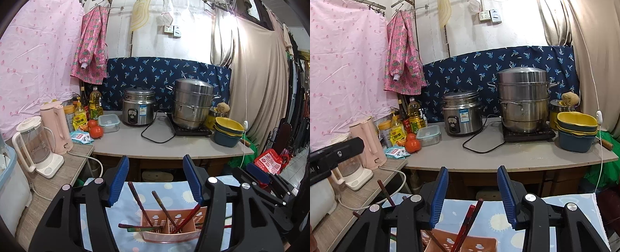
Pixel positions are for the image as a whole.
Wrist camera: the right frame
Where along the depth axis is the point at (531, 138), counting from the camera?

67.5 centimetres

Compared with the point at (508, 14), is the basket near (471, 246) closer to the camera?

yes

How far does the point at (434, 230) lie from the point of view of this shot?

21.1 centimetres

